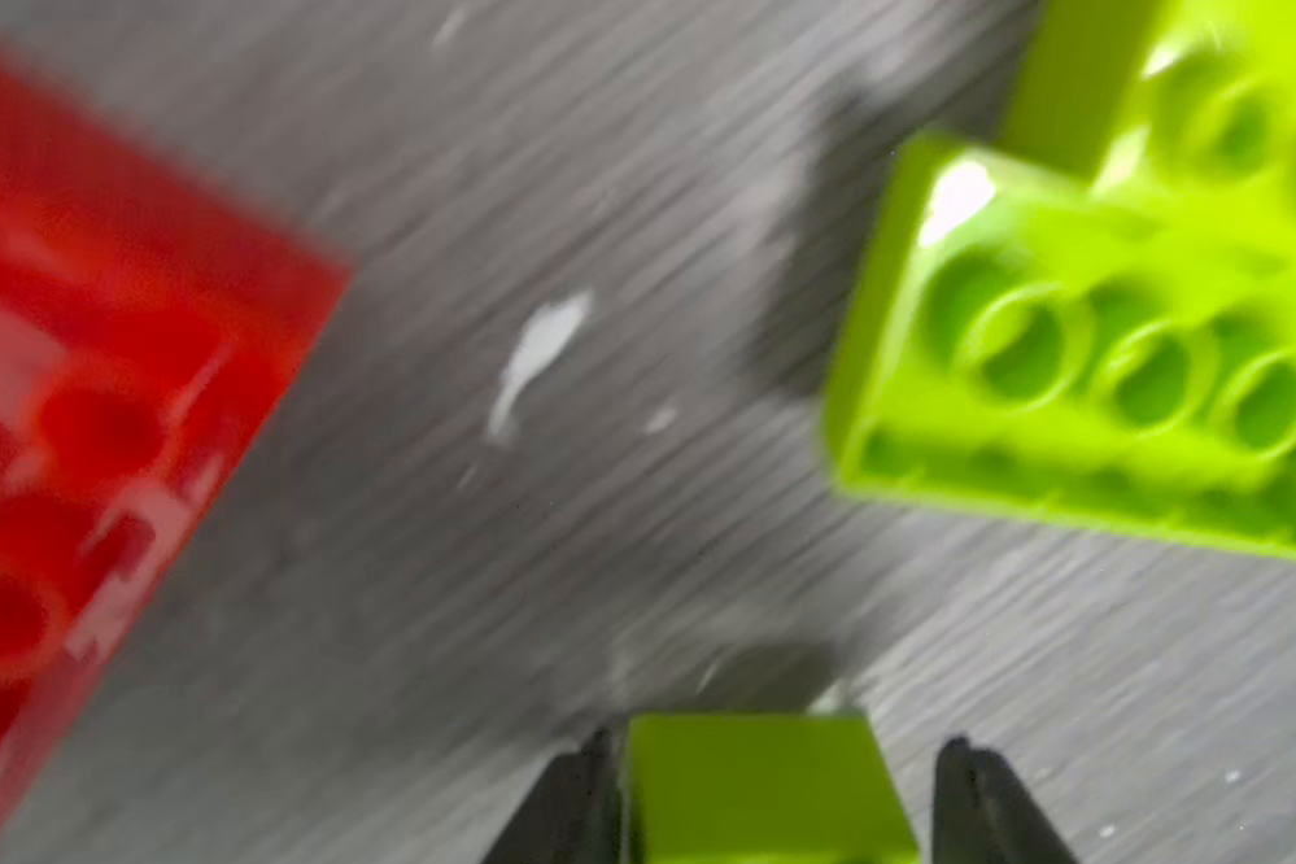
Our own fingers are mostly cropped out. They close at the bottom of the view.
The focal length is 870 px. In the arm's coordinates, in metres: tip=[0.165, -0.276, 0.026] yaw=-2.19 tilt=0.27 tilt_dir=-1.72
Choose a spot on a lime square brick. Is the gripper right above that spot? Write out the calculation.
Lime square brick: at (776, 847)
Spot straight below the gripper: (760, 806)
Error right in the image ≈ 0.000 m
Error up in the image ≈ 0.000 m
Image right, in the arm's axes = (cos(yaw), sin(yaw)) = (cos(-2.19), sin(-2.19)) = (-0.580, -0.814)
Image up, in the arm's axes = (-sin(yaw), cos(yaw)) = (0.814, -0.580)
Move = error right × image right + error up × image up = 0.000 × (-0.580, -0.814) + 0.000 × (0.814, -0.580) = (0.000, 0.000) m
Target = tip + move = (0.165, -0.276) + (0.000, 0.000) = (0.165, -0.276) m
Distance to move = √(0.000² + 0.000²) = 0.000 m
Lined up (within 0.02 m)? 0.000 < 0.02, so yes
